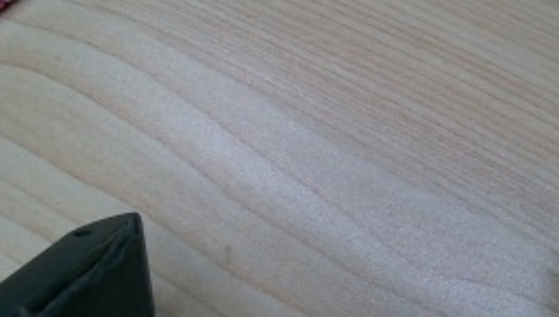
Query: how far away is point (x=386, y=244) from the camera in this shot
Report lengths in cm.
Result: Roughly 10.1 cm
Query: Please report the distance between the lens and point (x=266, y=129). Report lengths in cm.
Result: Roughly 12.0 cm
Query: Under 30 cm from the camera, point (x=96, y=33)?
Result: Yes
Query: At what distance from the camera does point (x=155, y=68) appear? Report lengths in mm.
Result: Roughly 133 mm
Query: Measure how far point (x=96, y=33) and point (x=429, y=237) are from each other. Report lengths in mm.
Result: Roughly 106 mm
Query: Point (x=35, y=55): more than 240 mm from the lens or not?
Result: No
